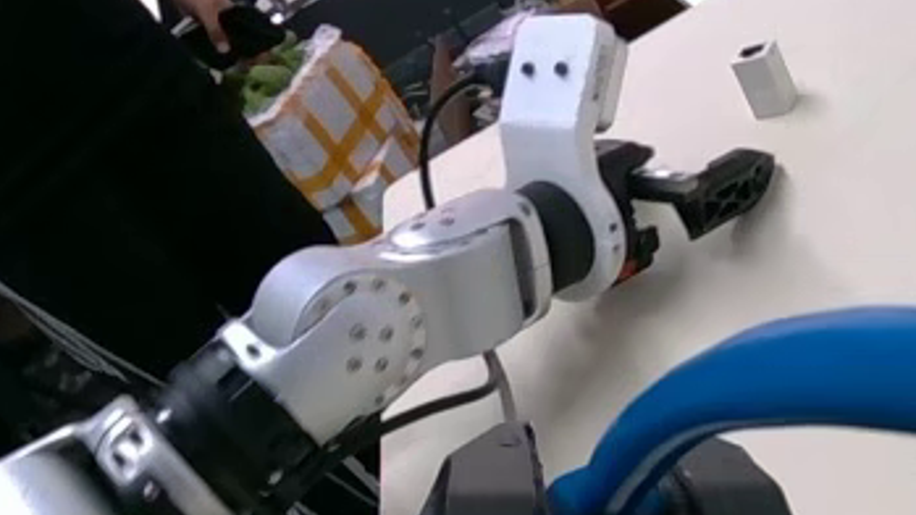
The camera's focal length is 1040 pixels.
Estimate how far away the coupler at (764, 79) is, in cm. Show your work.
Real size ≈ 3.9 cm
Opposite edges: (749, 44), (780, 114)
Size in pixels = √((780 − 749)² + (114 − 44)²) = 77 px
Depth = focal length × real size / size in pixels = 1040 × 3.9 / 77 = 52.7 cm
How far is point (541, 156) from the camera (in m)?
0.434
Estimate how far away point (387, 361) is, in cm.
38.6
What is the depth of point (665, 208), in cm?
53.1
